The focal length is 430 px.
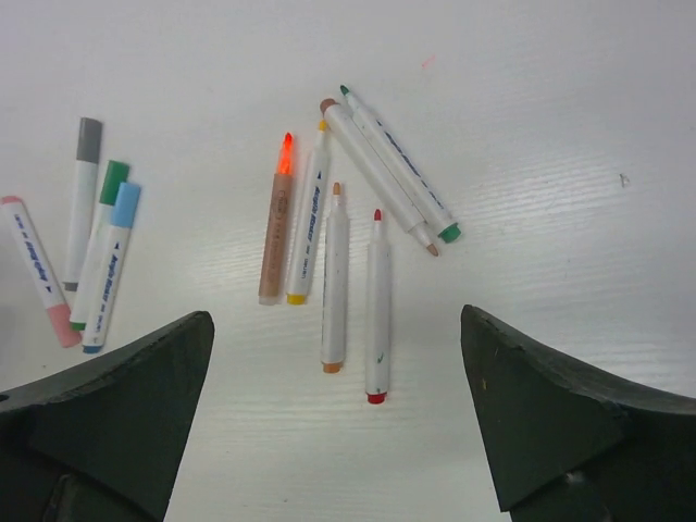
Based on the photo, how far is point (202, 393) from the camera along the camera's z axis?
0.285m

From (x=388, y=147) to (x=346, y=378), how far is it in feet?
0.455

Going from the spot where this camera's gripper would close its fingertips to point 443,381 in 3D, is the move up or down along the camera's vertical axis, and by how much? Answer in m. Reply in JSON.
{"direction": "down", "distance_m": 0.048}

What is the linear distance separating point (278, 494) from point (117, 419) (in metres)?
0.216

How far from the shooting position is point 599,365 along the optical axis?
0.226 meters

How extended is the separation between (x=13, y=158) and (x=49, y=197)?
0.046 m

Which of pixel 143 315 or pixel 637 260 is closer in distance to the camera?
pixel 637 260

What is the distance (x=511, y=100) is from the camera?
23.6 centimetres

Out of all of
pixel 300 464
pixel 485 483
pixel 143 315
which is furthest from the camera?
pixel 143 315

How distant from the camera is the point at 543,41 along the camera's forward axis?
23.1 cm

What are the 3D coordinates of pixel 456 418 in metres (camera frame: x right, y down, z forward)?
(0.061, 0.088, 0.244)

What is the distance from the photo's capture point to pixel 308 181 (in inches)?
10.08

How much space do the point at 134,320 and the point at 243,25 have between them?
0.692ft

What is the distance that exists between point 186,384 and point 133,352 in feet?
0.089

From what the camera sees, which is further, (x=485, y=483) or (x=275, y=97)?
(x=275, y=97)

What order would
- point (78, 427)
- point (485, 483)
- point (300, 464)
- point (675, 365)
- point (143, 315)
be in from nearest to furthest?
point (78, 427), point (675, 365), point (485, 483), point (300, 464), point (143, 315)

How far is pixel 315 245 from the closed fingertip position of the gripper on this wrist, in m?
0.117

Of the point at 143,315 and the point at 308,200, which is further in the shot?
the point at 143,315

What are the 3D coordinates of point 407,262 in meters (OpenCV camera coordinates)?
(0.033, -0.001, 0.250)

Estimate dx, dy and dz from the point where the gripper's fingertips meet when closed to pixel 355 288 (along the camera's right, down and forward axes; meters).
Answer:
(0.008, -0.004, 0.109)

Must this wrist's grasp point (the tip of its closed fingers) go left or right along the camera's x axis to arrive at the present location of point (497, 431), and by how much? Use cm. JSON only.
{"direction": "right", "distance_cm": 4.4}

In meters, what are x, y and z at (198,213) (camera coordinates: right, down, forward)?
(-0.100, -0.033, 0.284)

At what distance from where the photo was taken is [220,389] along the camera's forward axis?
282 millimetres

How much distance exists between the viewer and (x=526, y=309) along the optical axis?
235mm

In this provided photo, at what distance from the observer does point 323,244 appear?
26.3 cm

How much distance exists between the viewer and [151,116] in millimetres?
292

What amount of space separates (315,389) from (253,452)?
0.061m
